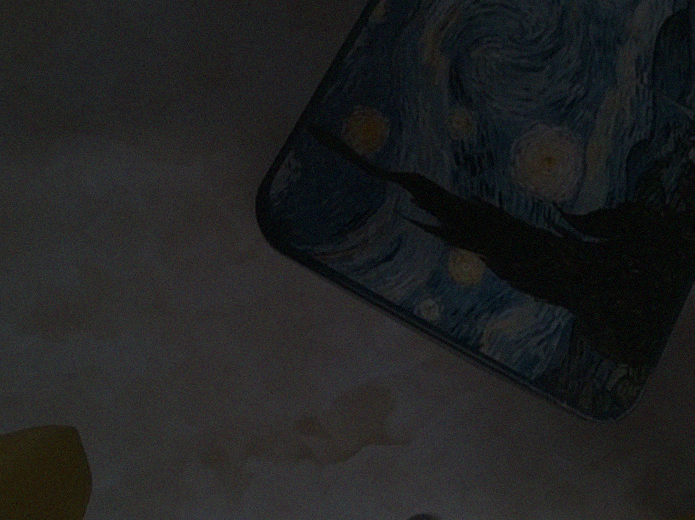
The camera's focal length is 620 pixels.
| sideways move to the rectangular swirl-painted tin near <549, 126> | 4.6 cm right |
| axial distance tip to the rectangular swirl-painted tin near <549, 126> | 10.8 cm |
